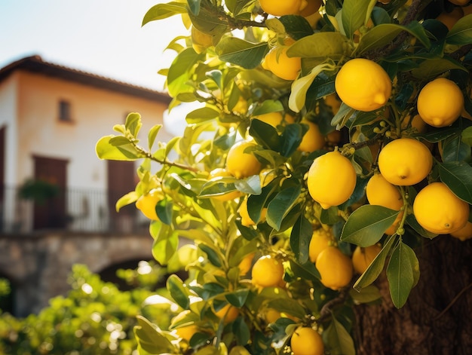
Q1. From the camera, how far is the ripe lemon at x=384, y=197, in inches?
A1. Roughly 40 inches.

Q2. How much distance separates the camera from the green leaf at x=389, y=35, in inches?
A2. Roughly 37 inches.

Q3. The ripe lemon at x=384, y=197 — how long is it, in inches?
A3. Roughly 3 inches.

